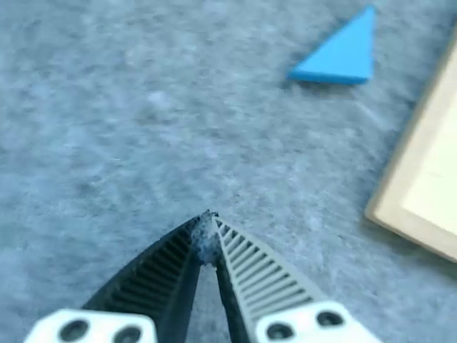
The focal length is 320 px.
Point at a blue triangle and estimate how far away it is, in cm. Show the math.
Location: (343, 60)
Endpoints: (328, 38), (364, 81)
Size in pixels = sqrt((364 - 328)^2 + (81 - 38)^2) = 56 px
Physical size ≈ 2.3 cm
Distance = focal length * physical size / size in pixels = 320 * 2.3 / 56 = 13.1 cm
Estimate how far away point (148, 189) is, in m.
0.129
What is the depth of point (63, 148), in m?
0.128
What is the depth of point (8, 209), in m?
0.125
